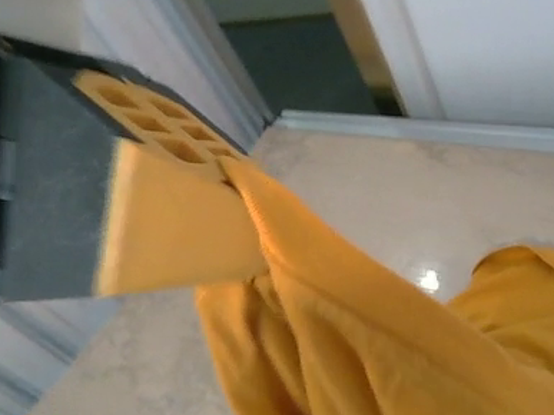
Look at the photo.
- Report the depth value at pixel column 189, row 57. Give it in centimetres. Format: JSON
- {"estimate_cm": 86.9}
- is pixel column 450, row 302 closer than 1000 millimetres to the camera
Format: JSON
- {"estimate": true}
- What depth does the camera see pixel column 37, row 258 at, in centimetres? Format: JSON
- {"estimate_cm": 13.5}
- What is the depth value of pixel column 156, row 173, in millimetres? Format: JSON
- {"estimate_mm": 121}
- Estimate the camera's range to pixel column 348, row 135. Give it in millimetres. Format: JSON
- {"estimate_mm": 803}
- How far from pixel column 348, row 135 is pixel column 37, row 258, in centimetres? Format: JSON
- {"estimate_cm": 69.6}
